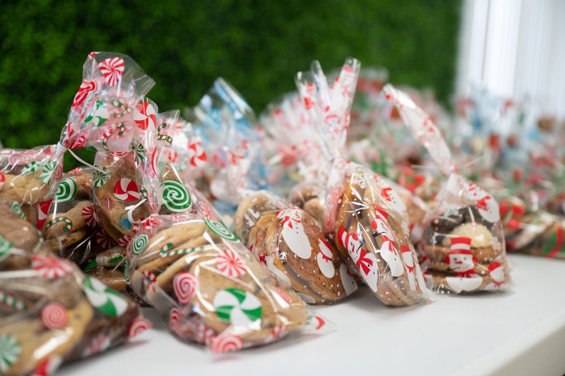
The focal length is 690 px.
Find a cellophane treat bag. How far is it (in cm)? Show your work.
Position in the image: (360, 197)
Opposite edges: (313, 63), (399, 305)
Size in pixels = sqrt((399 - 313)^2 + (305 - 63)^2) = 257 px
Actual size ≈ 22.5 cm
Depth = focal length * actual size / size in pixels = 690 * 22.5 / 257 = 60.4 cm
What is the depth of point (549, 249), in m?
0.79
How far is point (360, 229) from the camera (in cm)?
57.9
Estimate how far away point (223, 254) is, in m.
0.52
